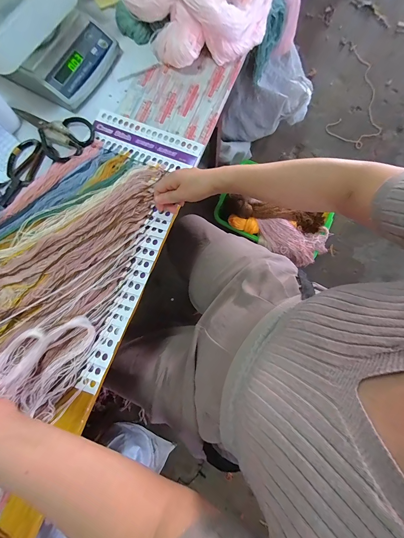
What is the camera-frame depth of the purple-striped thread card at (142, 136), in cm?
51.1
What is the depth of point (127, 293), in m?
0.446
